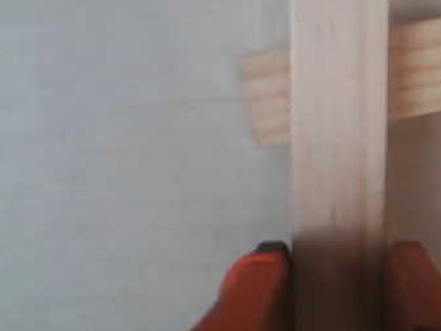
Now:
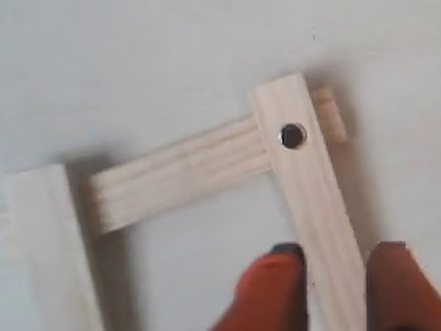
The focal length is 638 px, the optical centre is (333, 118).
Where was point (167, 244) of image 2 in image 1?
out of view
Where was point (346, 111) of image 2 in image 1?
out of view
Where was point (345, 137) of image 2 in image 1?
out of view
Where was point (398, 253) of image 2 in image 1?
on the gripper
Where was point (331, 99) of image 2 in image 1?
out of view
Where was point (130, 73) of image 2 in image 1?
out of view
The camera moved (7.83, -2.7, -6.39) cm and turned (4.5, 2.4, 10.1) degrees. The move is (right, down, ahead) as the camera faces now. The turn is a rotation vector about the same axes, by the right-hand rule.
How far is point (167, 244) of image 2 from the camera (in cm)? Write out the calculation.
In image 1: out of view, so can't triangulate
Depth ≈ 19.8 cm
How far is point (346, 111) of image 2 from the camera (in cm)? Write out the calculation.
In image 1: out of view, so can't triangulate
Depth ≈ 20.4 cm
